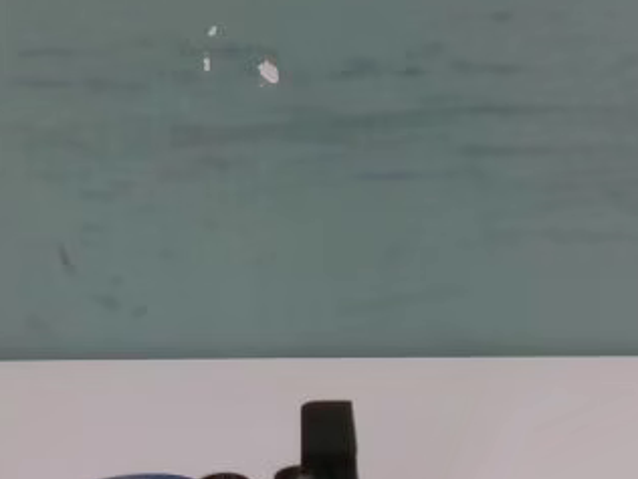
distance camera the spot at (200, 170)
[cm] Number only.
52.0
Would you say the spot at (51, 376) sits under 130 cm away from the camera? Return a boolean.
True
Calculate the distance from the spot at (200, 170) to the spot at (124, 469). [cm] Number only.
13.6
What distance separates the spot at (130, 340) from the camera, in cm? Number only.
55.7
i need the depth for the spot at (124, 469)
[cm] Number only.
44.9
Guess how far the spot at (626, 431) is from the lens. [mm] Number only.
435
